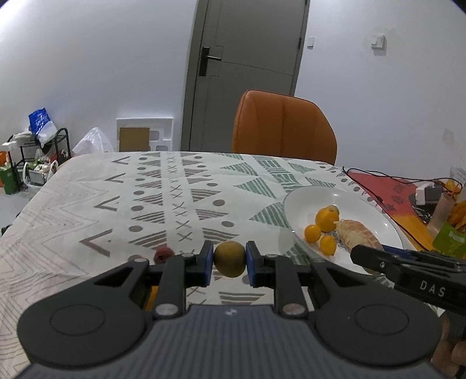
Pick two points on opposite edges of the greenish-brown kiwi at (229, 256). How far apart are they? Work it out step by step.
True size ≈ 2.4 cm
Opposite edges: (229, 240), (229, 277)
Size in the image = 277 - 240 = 37 px
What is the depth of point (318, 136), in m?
0.829
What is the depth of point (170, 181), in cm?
37.6
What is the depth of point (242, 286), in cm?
21.9
